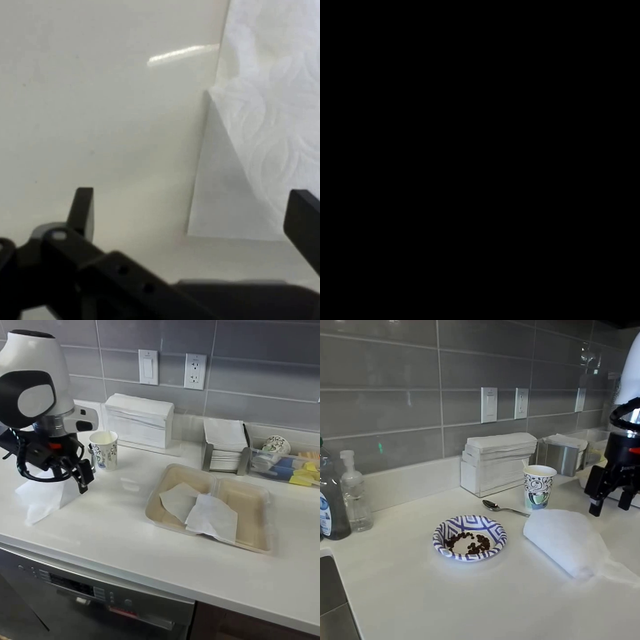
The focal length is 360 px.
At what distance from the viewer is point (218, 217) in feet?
0.828

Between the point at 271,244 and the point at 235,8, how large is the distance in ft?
0.533

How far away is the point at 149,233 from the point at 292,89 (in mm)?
130

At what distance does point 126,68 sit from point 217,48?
0.054 meters

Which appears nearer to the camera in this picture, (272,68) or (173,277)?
(272,68)

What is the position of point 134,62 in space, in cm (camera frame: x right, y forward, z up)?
(-1.5, 20.6, 5.6)

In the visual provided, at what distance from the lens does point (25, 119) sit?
20.7cm

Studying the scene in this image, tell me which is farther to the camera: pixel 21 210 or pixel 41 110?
pixel 21 210

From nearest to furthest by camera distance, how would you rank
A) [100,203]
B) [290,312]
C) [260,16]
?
[290,312] → [260,16] → [100,203]

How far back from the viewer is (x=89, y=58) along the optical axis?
0.661 ft

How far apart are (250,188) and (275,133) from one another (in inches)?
1.56

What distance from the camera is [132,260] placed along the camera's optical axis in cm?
9.5

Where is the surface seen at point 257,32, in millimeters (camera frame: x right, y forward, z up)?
(55, 212, 73)

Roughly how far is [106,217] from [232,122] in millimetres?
102

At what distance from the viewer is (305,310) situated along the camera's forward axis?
0.294ft

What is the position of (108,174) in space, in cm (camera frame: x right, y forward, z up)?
(-3.3, 22.8, -1.0)

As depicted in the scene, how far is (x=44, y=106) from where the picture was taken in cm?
20.6

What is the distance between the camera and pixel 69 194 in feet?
0.751

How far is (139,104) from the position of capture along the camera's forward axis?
0.216 m

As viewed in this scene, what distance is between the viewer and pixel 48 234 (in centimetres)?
11.1

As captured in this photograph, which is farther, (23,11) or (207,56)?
(207,56)

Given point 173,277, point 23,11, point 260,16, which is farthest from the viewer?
point 173,277

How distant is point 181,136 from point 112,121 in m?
0.045
